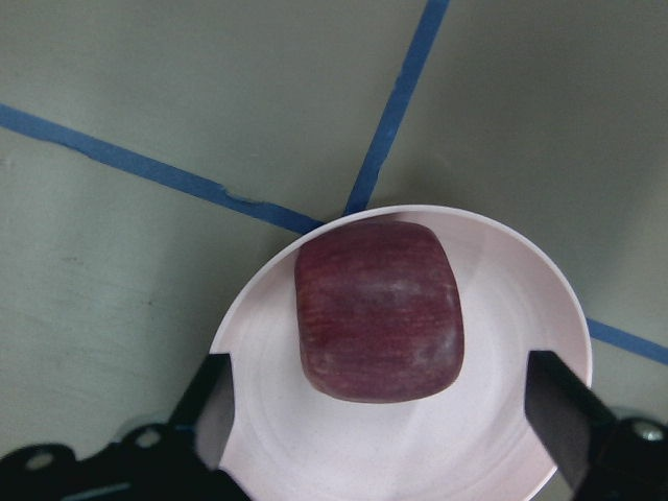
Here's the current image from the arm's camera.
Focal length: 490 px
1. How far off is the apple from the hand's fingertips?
2.1 cm
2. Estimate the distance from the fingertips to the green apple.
Green apple not visible
